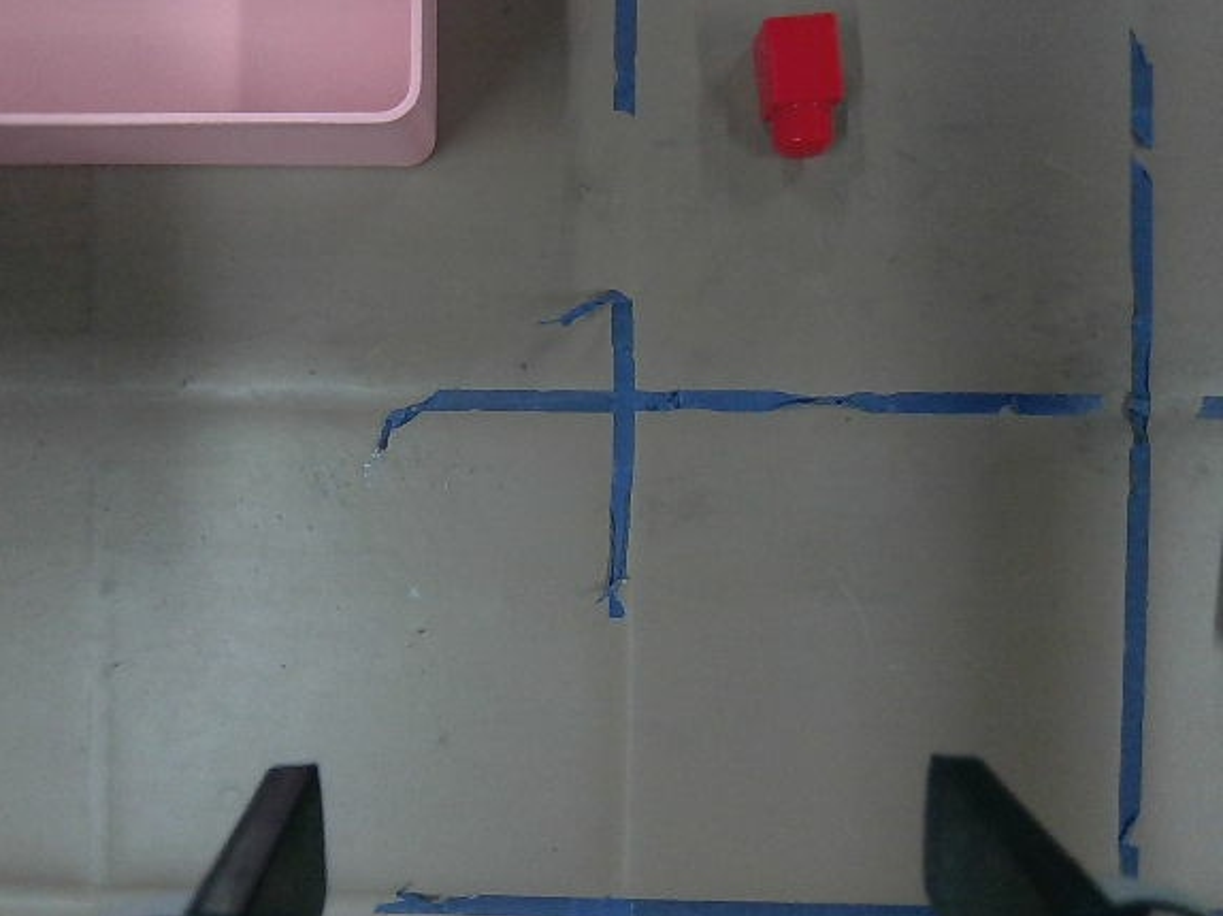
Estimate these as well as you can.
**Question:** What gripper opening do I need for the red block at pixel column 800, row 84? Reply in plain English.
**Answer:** Around 0.036 meters, I'd say.

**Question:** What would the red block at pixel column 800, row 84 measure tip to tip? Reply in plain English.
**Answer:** Somewhere around 0.060 meters.

